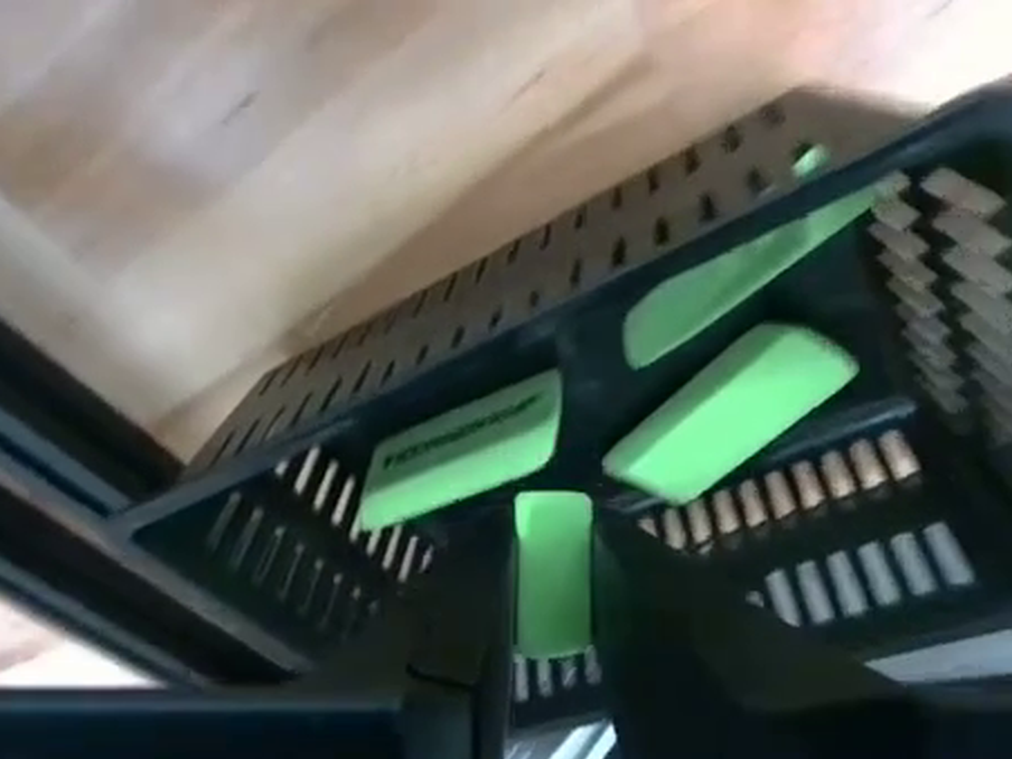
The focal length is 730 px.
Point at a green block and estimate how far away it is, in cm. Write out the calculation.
Location: (782, 368)
Edge pixels: (632, 484), (822, 339)
Apparent span = sqrt((822 - 632)^2 + (484 - 339)^2) = 239 px
Real span: about 5.3 cm
Depth = focal length * real span / apparent span = 730 * 5.3 / 239 = 16.2 cm
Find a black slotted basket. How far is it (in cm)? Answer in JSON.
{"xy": [912, 525], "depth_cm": 15.6}
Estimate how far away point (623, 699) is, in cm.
8.6
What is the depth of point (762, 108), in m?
0.127
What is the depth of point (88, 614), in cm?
22.0
